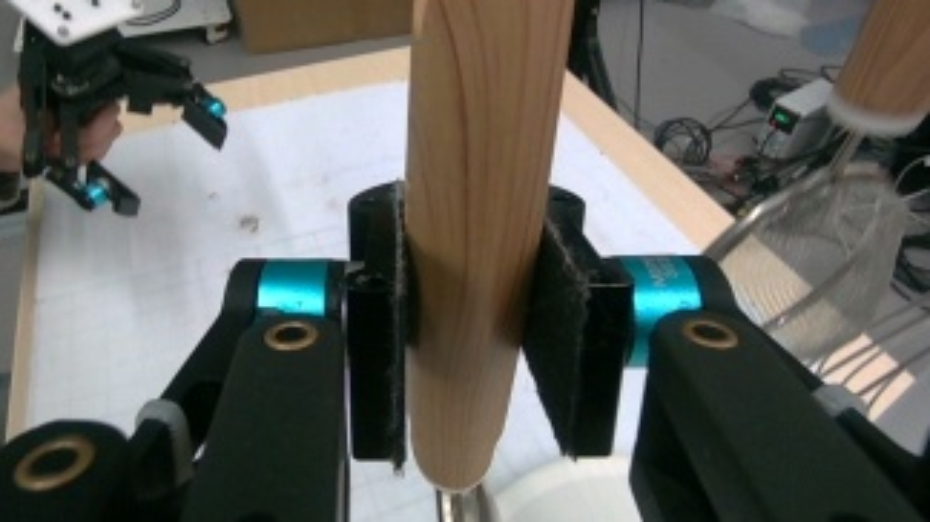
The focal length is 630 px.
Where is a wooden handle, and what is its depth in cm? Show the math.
Pixel: (486, 141)
Opposite edges: (408, 168), (547, 183)
Size in pixels = sqrt((547 - 408)^2 + (183 - 168)^2) = 140 px
Actual size ≈ 1.9 cm
Depth = focal length * actual size / size in pixels = 630 * 1.9 / 140 = 8.6 cm
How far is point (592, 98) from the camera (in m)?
0.684
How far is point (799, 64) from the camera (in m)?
2.021
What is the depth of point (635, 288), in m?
0.080
